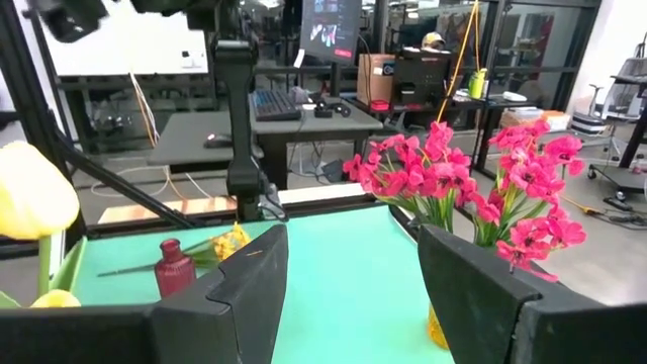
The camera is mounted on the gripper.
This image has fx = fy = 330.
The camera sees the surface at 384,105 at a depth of 2.512 m.
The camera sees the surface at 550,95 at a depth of 4.932 m.
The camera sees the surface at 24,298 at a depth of 0.581 m.
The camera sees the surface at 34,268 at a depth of 0.652 m.
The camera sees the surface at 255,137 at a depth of 1.113 m.
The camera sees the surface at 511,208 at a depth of 0.325 m.
